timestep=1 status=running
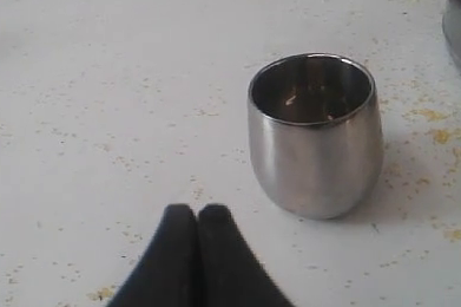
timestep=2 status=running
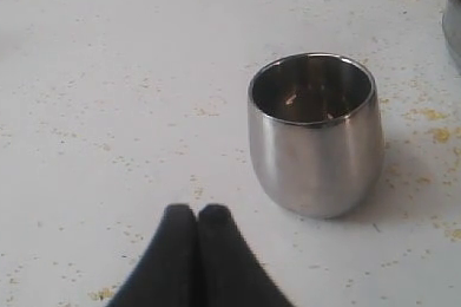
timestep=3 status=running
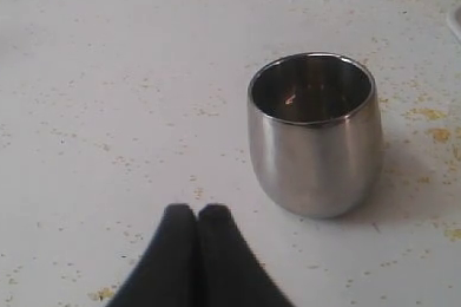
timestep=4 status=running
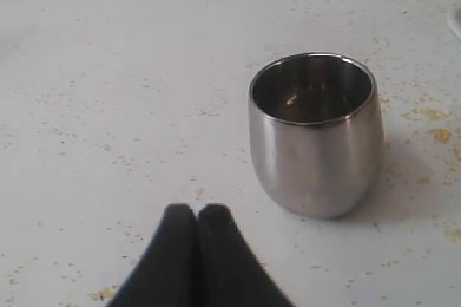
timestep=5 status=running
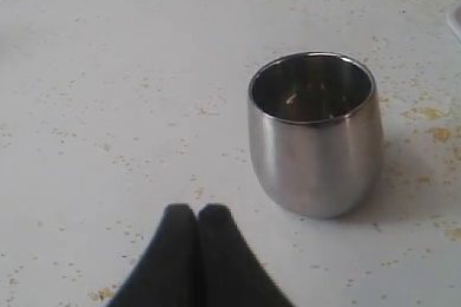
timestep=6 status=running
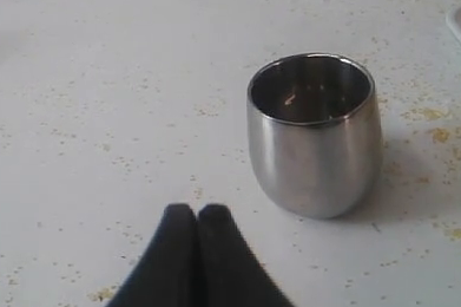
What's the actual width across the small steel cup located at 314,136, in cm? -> I'd estimate 6.9 cm.
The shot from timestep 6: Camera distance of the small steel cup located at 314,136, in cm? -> Roughly 28.3 cm from the viewpoint.
